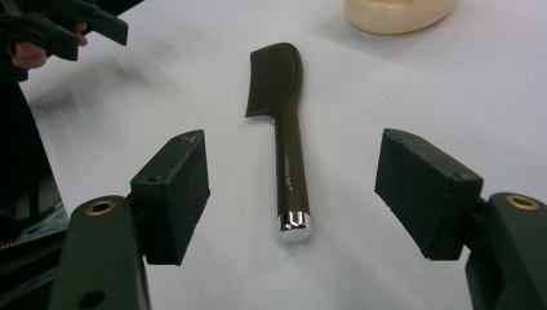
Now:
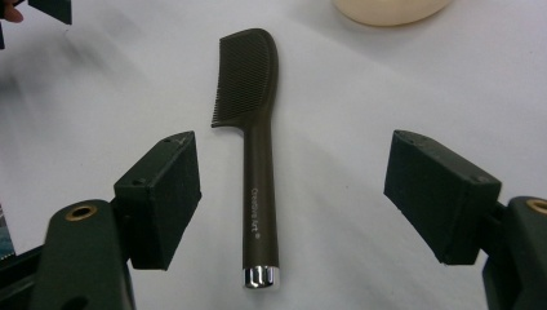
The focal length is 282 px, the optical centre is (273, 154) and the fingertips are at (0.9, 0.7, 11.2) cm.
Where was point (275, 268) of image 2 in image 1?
[307, 214]
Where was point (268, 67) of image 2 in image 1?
[294, 70]
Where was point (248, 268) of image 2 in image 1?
[283, 213]
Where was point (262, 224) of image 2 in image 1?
[294, 180]
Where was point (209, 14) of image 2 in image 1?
[240, 36]
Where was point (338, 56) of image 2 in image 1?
[354, 59]
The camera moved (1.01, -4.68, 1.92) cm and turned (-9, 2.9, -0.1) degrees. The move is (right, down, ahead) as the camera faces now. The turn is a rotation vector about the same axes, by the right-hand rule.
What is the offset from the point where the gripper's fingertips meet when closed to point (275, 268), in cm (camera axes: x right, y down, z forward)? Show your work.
Same point in image 1: (307, 214)
Lens distortion: small
Corrected for the turn = (307, 214) rotated by (9, -2.9, 0.1) degrees = (292, 169)
Disparity in y = 169 - 268 = -99 px
Pixels from centre = 169 - 154 = 15 px
Depth = (focal length × move down - pixels from centre × move ahead) / disparity = (282 × (-4.68) - 15 × 1.92) / (-99) = (-1319.76 - 28.8) / (-99) = -1348.56 / (-99) = 13.6 cm
Right of the camera = (x - centre x) × depth / focal length = (275 - 273) × 13.6 / 282 = 0.1 cm
Down from the camera = (y - centre y) × depth / focal length = (268 - 154) × 13.6 / 282 = 5.5 cm
Offset = (right, down, depth) - fingertips = (0.1, 5.5, 13.6) - (0.9, 0.7, 11.2) = (-0.8, 4.8, 2.4) cm
Between the fingers? no
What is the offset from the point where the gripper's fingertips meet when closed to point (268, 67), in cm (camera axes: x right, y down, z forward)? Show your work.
Same point in image 1: (294, 70)
Lens distortion: small
Corrected for the turn = (294, 70) rotated by (9, -2.9, 0.1) degrees = (281, 19)
Disparity in y = 19 - 67 = -48 px
Pixels from centre = 19 - 154 = -135 px
Depth = (focal length × move down - pixels from centre × move ahead) / disparity = (282 × (-4.68) - (-135) × 1.92) / (-48) = (-1319.76 - (-259.2)) / (-48) = -1060.56 / (-48) = 22.1 cm
Right of the camera = (x - centre x) × depth / focal length = (268 - 273) × 22.1 / 282 = -0.4 cm
Down from the camera = (y - centre y) × depth / focal length = (67 - 154) × 22.1 / 282 = -6.8 cm
Offset = (right, down, depth) - fingertips = (-0.4, -6.8, 22.1) - (0.9, 0.7, 11.2) = (-1.3, -7.5, 10.9) cm
Between the fingers? no
